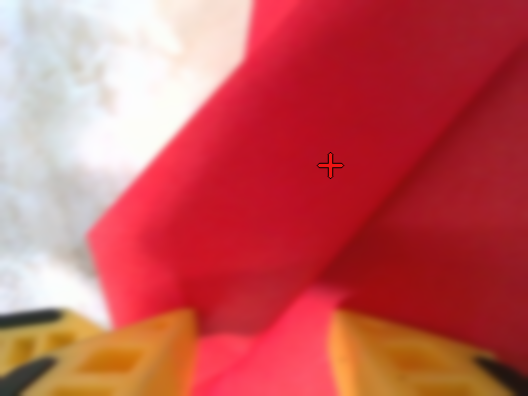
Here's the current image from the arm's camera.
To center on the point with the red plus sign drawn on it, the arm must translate right.
